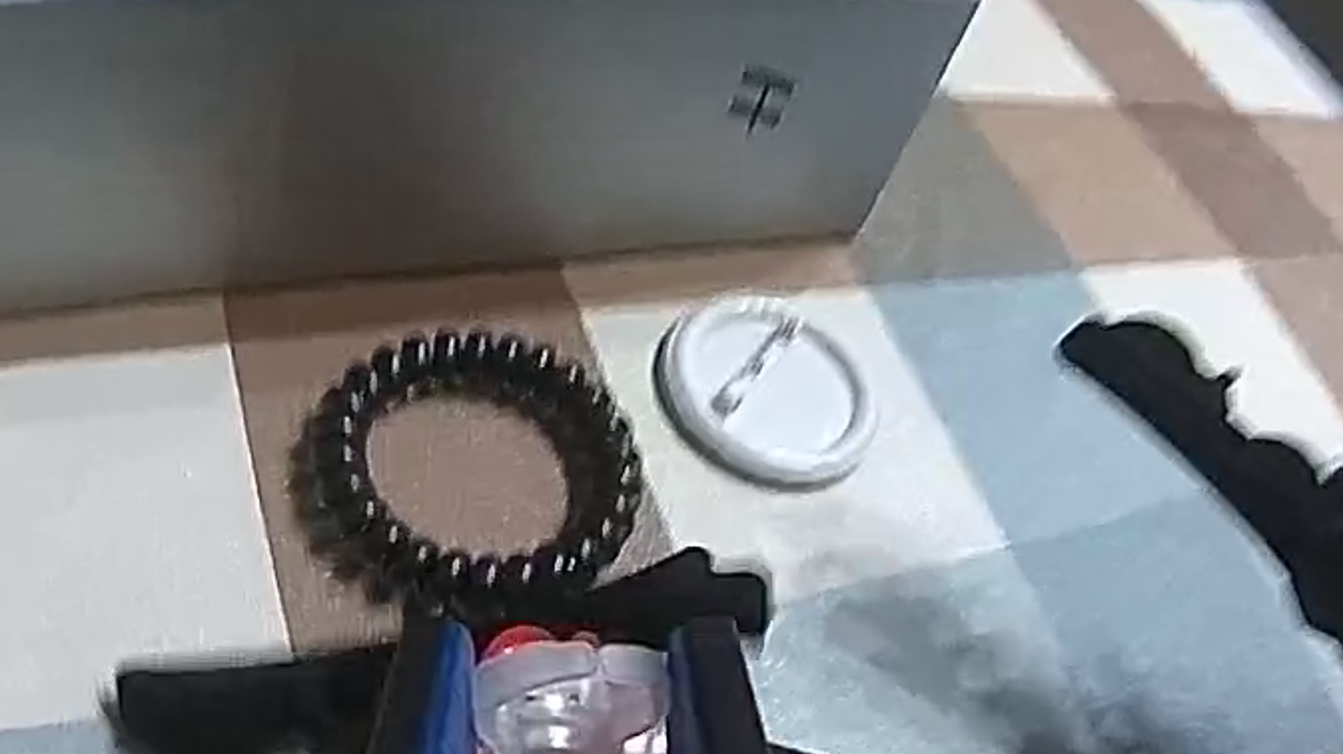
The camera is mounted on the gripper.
<question>Please state which is bigger in real life, the round badge or the grey box seen at x=126, y=140.</question>
<answer>The grey box</answer>
<question>The grey box seen at x=126, y=140 is where the round badge has to end up. Which way does it move, left or right?</question>
<answer>Left</answer>
<question>Answer down or up: on screen, which way is the grey box seen at x=126, y=140 from the round badge?</question>
<answer>Up</answer>
